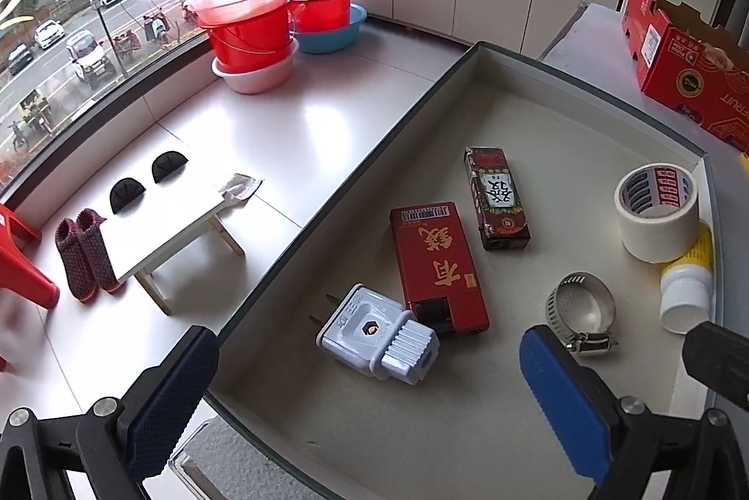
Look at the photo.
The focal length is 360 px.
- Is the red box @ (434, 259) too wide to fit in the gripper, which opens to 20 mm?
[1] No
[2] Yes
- [2] Yes
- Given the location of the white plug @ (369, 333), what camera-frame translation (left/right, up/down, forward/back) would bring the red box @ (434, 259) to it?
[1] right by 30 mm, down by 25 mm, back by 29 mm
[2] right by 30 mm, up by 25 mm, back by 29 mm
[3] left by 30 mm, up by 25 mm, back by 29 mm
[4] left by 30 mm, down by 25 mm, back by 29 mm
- [4] left by 30 mm, down by 25 mm, back by 29 mm
